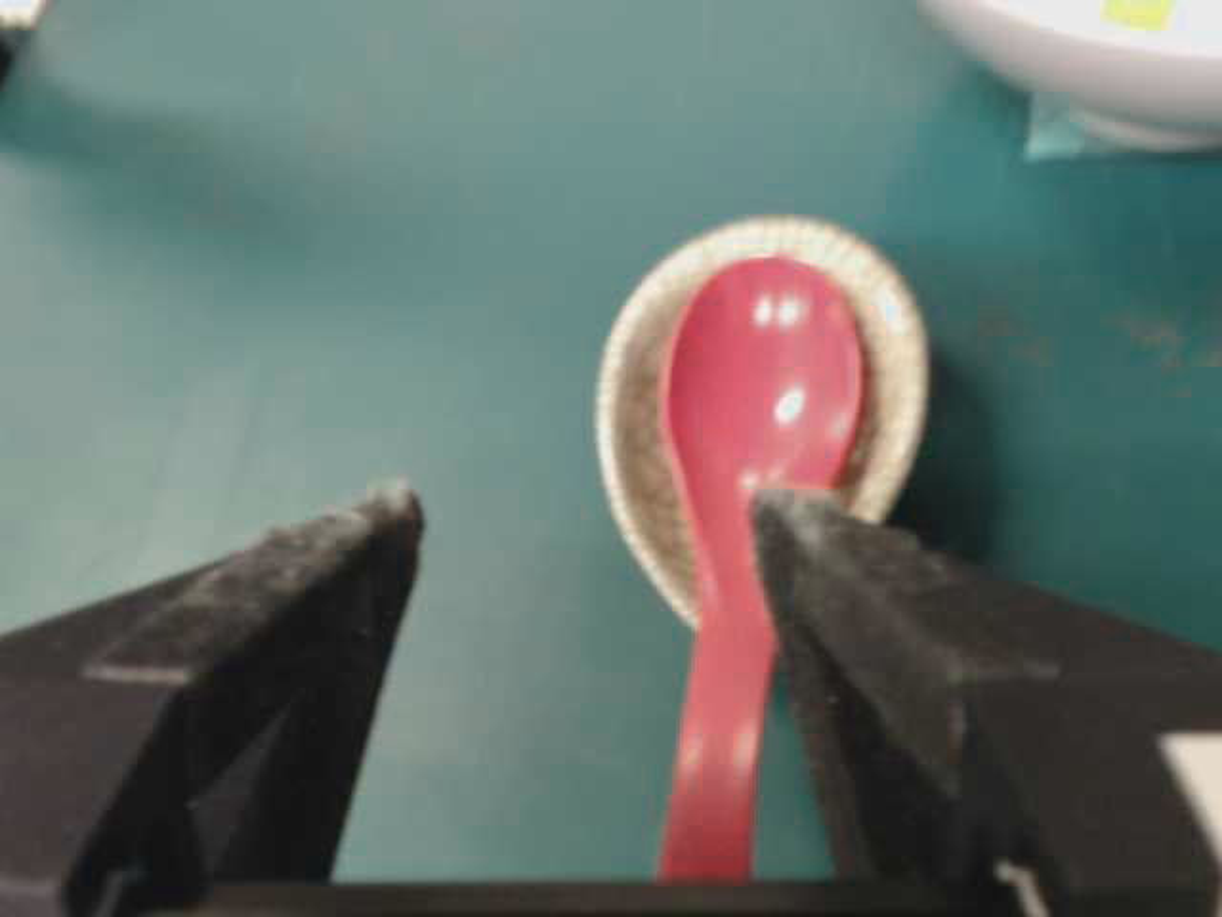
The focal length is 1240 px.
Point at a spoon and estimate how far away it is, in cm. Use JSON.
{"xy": [760, 383], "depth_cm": 26.1}
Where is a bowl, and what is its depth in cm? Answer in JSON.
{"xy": [1135, 65], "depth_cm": 21.5}
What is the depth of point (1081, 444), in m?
0.26
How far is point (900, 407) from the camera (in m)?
0.24
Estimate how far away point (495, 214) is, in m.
0.33
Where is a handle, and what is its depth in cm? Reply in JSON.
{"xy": [711, 820], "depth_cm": 20.0}
